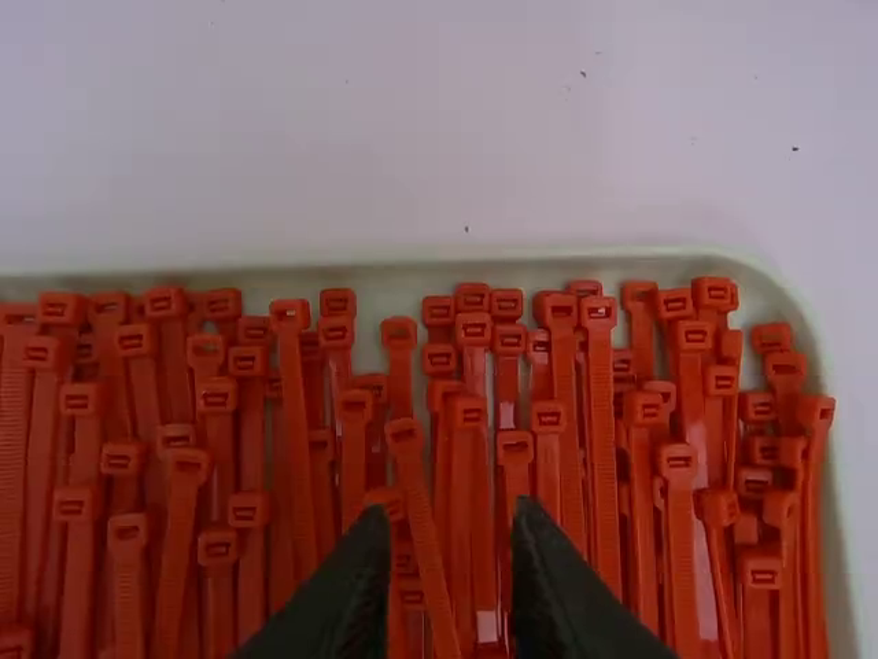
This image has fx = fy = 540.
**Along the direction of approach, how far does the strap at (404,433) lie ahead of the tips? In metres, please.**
0.045 m

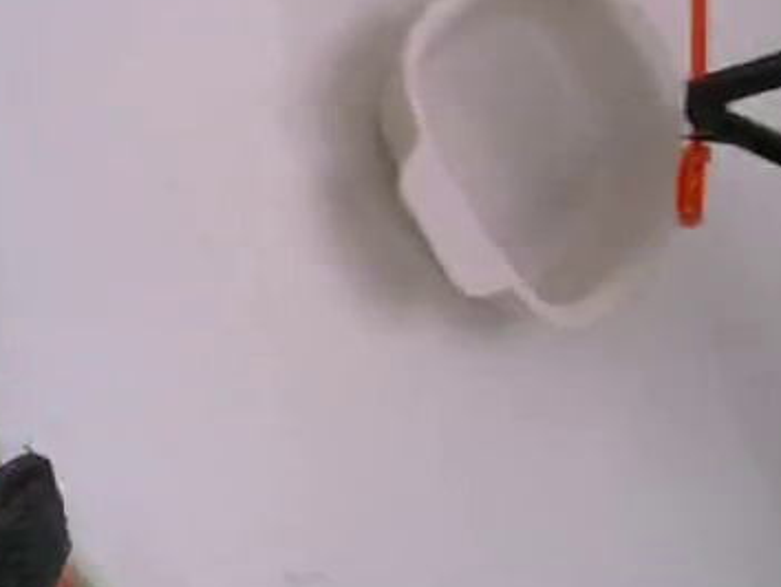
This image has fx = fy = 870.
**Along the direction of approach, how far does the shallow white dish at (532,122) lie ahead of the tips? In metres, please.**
0.330 m

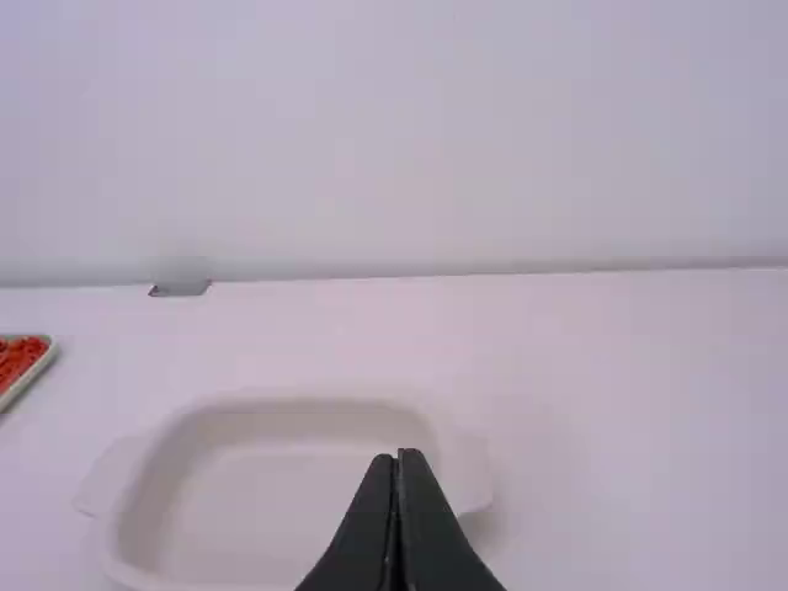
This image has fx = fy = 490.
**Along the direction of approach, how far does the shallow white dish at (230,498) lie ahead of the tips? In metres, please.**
0.158 m

